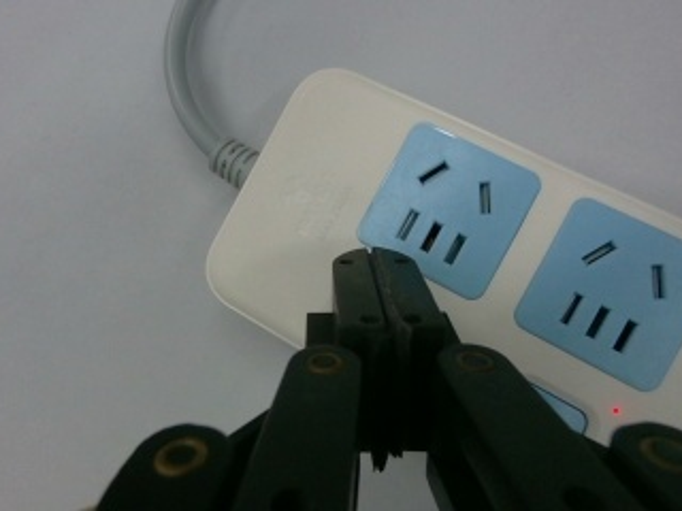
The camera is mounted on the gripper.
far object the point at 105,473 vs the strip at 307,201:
point at 105,473
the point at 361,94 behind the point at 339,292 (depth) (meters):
0.035
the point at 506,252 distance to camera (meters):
0.110
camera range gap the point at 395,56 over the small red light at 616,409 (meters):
0.047
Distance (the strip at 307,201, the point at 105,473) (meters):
0.117
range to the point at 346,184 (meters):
0.118
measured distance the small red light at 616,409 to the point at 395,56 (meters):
0.118
